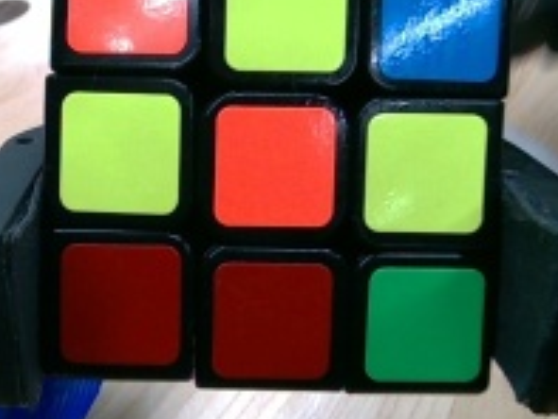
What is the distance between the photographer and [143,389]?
192mm

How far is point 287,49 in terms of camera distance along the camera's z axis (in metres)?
0.079

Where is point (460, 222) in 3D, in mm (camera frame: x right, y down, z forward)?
(23, 1, 83)

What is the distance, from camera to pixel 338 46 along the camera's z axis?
0.080 m

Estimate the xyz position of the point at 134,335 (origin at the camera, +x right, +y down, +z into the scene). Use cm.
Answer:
(-1.9, 1.6, 8.0)

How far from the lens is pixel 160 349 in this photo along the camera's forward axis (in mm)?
80

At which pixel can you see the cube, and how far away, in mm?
(276, 165), 80 mm

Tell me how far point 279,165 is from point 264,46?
1.5 cm

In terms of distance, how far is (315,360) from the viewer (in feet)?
0.271

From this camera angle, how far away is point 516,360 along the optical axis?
3.15 inches

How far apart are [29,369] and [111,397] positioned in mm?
124

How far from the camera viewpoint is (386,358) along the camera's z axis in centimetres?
8.3

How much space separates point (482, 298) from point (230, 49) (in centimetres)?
4.5

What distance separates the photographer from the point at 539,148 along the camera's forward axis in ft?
0.903

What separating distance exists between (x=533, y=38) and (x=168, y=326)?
0.167 metres
